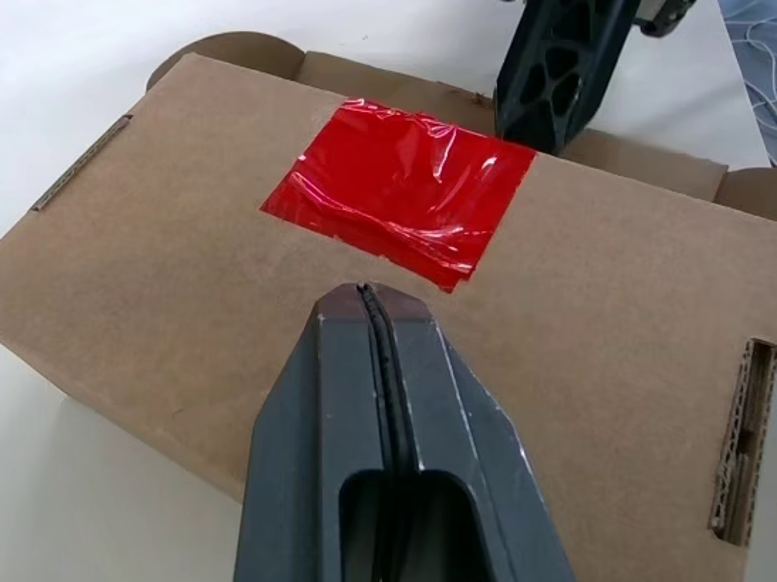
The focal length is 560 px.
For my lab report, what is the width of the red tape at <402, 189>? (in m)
0.046 m
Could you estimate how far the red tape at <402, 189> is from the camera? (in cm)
12.0 cm
